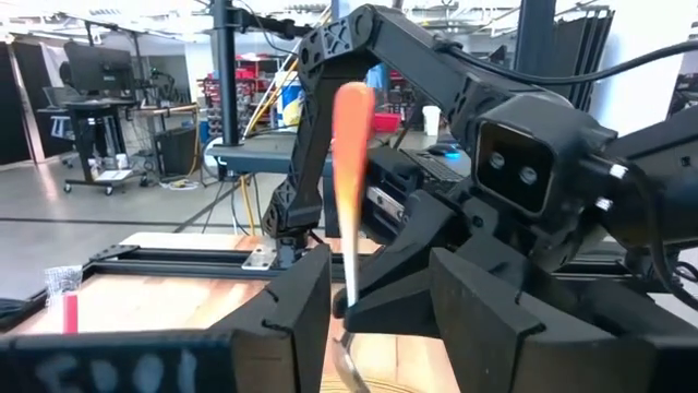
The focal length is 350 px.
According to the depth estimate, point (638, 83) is 269.7 centimeters from the camera.
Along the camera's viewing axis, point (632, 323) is 12.9 centimeters out.
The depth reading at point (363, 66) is 41.7 centimeters.
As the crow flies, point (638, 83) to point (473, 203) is 341.7 centimeters.
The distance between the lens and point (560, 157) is 15.5 centimeters.
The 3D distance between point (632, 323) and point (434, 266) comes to 8.8 centimeters.
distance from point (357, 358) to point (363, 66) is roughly 37.0 centimeters
